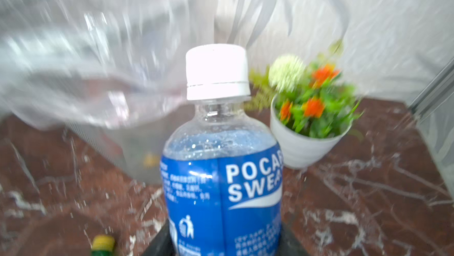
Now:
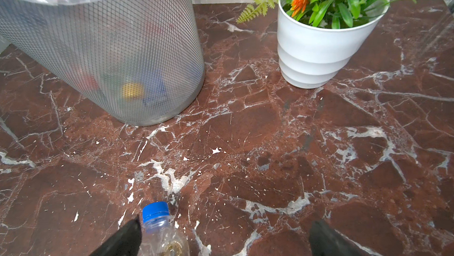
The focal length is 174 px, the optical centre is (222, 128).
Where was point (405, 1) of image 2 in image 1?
[375, 99]
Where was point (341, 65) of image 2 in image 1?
[319, 157]
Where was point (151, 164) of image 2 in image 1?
[153, 225]
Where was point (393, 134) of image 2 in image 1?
[363, 222]
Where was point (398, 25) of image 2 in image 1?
[369, 120]
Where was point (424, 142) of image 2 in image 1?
[389, 233]
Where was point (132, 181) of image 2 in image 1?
[133, 240]
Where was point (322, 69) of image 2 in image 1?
[305, 159]
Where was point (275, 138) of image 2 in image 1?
hidden
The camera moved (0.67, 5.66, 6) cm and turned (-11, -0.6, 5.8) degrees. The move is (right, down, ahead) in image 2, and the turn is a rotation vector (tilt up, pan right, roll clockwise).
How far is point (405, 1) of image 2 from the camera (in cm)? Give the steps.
Same point in image 1: (375, 99)
Lens distortion: small, but non-square pixels can throw off triangulation
Depth by eye: about 37.5 cm
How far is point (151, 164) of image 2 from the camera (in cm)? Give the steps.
Same point in image 1: (153, 225)
Lens distortion: small, but non-square pixels can throw off triangulation
Depth by eye: about 27.8 cm
